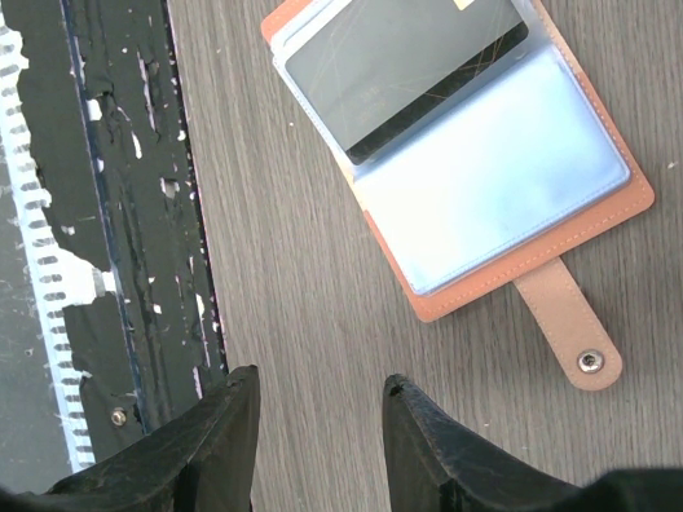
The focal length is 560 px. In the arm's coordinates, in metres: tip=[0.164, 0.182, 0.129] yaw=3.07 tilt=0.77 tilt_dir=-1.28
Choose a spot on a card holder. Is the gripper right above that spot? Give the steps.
Card holder: pixel (463, 246)
Where the gripper would land: (407, 315)
Offset right in the picture ~ 0.027 m
Offset up in the picture ~ 0.033 m
Picture right, in the arm's axes = (cos(yaw), sin(yaw)) = (cos(3.07), sin(3.07)) = (-0.997, 0.072)
Picture up, in the arm's axes = (-sin(yaw), cos(yaw)) = (-0.072, -0.997)
Move = offset right * picture right + offset up * picture up = 0.027 * (-0.997, 0.072) + 0.033 * (-0.072, -0.997) = (-0.029, -0.031) m
Goal = tip + move = (0.164, 0.182) + (-0.029, -0.031) = (0.135, 0.151) m
Distance to move = sqrt((-0.029)**2 + (-0.031)**2) = 0.042 m
Lined up (within 0.02 m)? 0.042 >= 0.02, so no
